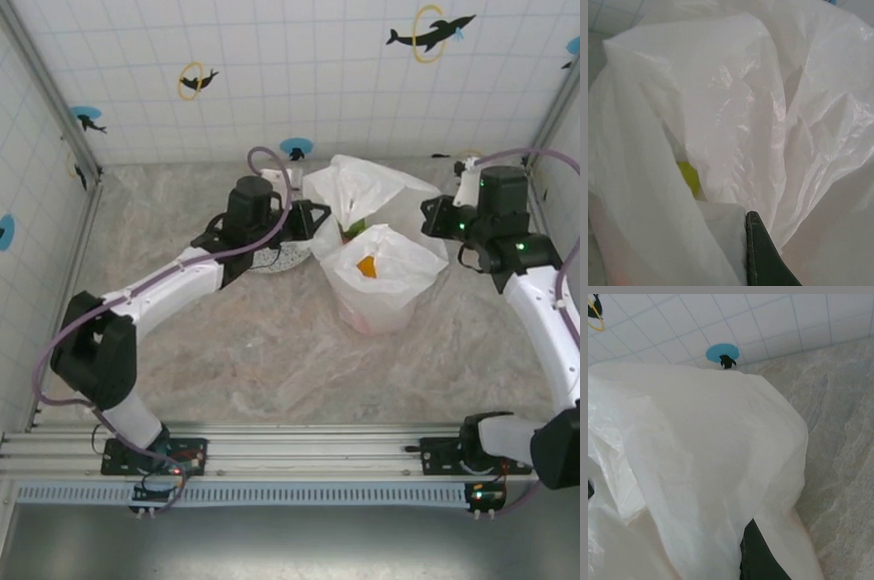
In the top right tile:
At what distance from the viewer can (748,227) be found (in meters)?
0.08

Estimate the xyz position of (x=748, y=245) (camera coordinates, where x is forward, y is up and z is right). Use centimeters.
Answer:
(6.8, -3.0, 0.5)

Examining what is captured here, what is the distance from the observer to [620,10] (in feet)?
1.38

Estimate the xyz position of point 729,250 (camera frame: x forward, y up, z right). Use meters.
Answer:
(0.064, -0.030, 0.000)

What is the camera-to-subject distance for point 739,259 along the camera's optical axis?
0.06 metres

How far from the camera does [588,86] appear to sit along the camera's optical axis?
13.85 inches

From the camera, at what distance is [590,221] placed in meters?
0.27

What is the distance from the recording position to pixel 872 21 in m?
0.54

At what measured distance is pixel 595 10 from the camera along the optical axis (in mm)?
401

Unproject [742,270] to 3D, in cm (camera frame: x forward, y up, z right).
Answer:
(5.8, -3.2, 0.3)

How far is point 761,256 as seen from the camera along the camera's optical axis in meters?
0.06

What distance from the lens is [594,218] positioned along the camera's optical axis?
10.34 inches
